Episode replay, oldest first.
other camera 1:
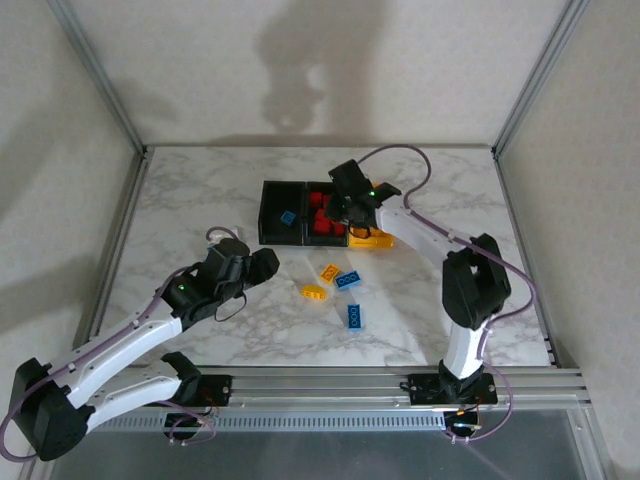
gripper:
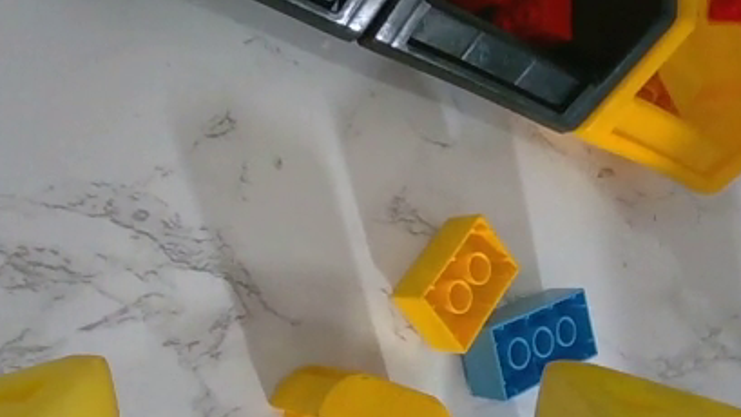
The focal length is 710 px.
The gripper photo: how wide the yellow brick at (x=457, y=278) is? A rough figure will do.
2 in.
